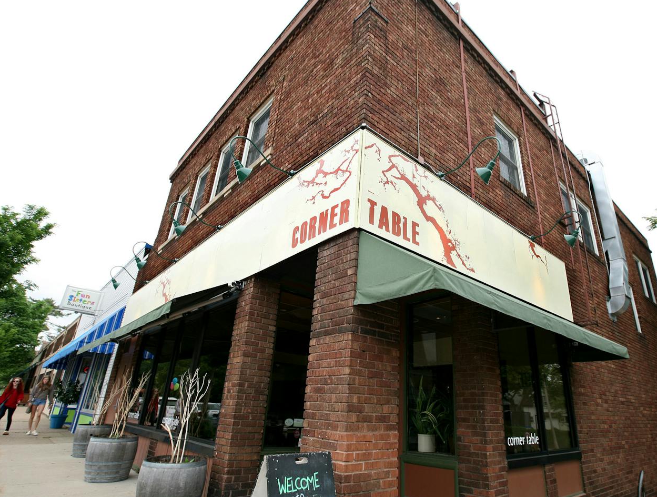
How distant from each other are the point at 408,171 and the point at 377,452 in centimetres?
302

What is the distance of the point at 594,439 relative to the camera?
677 centimetres

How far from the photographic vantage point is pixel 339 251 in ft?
13.0

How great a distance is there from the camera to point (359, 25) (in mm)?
5280

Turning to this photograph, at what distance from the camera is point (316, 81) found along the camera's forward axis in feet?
19.1

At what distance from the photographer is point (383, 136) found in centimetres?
456

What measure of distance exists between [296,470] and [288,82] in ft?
20.5

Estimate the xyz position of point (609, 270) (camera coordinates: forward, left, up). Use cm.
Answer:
(928, -670, -52)

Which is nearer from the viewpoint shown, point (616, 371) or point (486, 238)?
point (486, 238)

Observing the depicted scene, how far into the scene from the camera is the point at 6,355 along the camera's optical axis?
29.4 m

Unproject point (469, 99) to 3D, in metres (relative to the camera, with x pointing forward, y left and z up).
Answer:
(6.89, -2.56, 2.71)

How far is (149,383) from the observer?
7.97 m

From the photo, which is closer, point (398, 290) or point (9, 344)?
point (398, 290)

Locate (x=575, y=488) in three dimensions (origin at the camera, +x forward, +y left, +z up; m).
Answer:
(5.95, -3.73, -3.63)

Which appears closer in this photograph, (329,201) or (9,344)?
(329,201)

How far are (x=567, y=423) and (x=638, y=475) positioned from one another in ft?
10.6

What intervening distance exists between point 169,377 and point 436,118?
21.2ft

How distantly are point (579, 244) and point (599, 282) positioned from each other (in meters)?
1.19

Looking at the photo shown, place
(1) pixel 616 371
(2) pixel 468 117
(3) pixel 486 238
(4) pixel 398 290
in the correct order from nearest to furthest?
(4) pixel 398 290
(3) pixel 486 238
(2) pixel 468 117
(1) pixel 616 371

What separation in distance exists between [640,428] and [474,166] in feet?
23.4

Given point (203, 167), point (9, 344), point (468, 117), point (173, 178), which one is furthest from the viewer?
point (9, 344)

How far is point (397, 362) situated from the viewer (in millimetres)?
3803

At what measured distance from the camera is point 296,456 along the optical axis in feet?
9.44
